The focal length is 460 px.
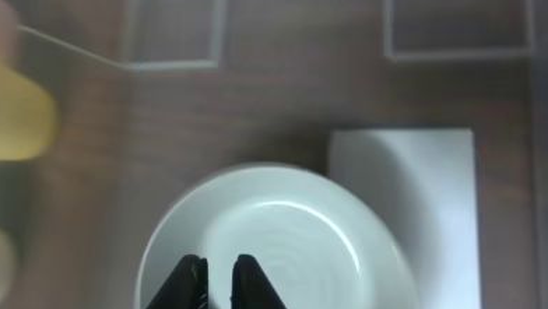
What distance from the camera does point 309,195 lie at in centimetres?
23.5

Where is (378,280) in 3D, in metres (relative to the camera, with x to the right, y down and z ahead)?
(0.051, 0.063, 0.242)

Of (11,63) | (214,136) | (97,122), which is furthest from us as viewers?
(97,122)

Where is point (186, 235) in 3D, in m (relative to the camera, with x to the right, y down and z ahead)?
(-0.046, 0.042, 0.233)

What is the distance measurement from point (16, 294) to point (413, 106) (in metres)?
0.279

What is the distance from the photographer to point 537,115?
24.0 centimetres

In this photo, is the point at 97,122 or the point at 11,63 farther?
the point at 97,122

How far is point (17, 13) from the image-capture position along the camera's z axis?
0.688 feet

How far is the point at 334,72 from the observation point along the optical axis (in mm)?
265

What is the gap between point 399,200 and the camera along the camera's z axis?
0.247 m

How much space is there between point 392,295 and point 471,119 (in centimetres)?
9.8

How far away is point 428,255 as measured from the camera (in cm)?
24.0

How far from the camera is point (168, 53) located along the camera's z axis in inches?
11.55

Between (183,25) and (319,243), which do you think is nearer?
(319,243)

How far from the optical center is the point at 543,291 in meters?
0.228

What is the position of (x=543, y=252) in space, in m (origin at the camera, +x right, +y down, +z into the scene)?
(0.123, 0.045, 0.230)

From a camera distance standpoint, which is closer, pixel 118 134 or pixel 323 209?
pixel 323 209

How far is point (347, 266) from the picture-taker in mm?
247

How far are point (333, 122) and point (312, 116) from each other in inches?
0.48

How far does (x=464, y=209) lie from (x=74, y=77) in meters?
0.251

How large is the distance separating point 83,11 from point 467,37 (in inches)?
8.62

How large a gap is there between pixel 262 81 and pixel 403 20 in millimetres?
86

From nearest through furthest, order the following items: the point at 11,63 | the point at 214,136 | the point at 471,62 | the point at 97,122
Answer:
1. the point at 11,63
2. the point at 471,62
3. the point at 214,136
4. the point at 97,122
